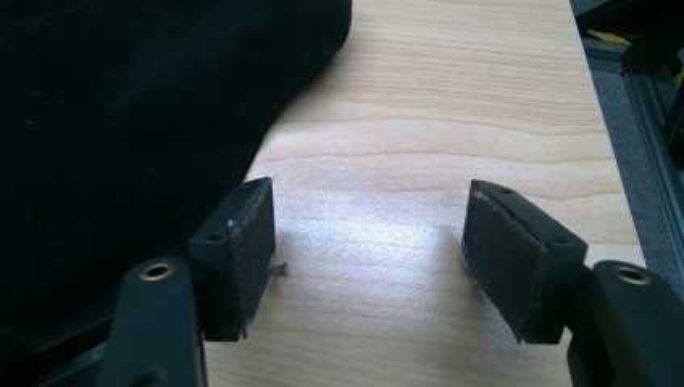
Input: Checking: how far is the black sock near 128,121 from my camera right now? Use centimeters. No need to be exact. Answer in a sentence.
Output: Along the camera's viewing axis, the black sock near 128,121 is 11 cm out.
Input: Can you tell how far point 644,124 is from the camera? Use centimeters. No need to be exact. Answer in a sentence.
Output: The distance between the lens and point 644,124 is 99 cm.
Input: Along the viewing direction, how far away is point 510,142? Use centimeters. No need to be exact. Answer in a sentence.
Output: The depth of point 510,142 is 12 cm.
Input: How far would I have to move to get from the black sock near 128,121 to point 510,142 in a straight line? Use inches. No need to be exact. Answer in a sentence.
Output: The direct distance between the black sock near 128,121 and point 510,142 works out to 5 in.
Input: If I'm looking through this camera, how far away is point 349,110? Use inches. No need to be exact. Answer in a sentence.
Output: Point 349,110 has a depth from the camera of 5 in.
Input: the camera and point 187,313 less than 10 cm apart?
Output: yes
